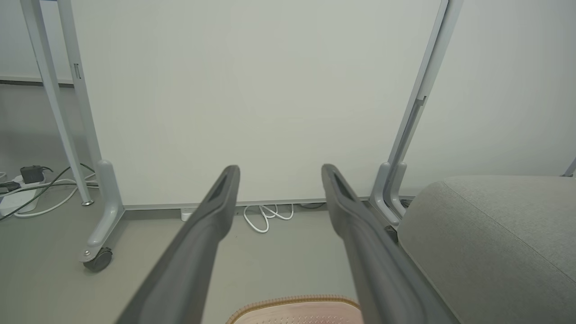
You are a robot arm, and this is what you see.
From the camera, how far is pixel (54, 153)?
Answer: About 1025 mm.
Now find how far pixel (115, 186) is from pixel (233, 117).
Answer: About 433 mm.
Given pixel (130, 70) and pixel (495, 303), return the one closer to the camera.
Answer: Pixel (495, 303).
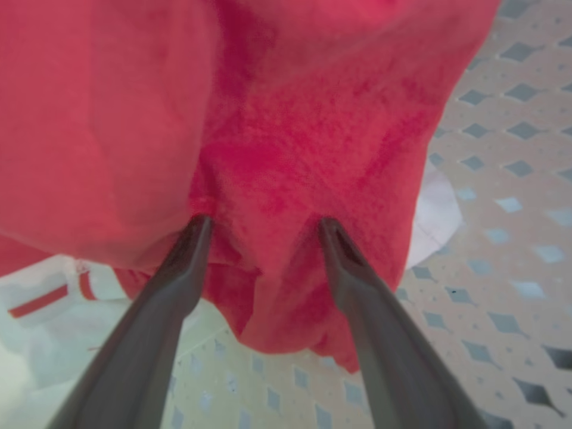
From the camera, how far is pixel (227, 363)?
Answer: About 123 mm.
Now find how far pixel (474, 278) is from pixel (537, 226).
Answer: About 25 mm.
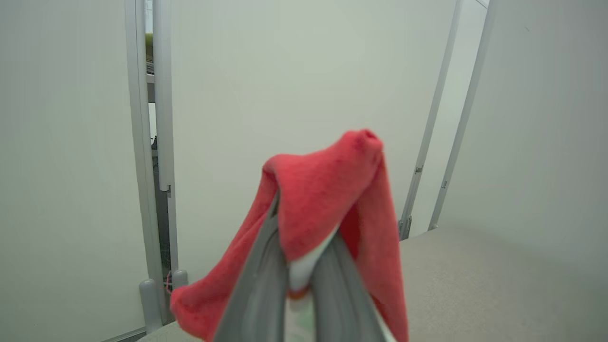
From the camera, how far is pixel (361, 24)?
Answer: About 692 mm.
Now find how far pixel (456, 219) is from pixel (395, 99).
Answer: About 578 mm.
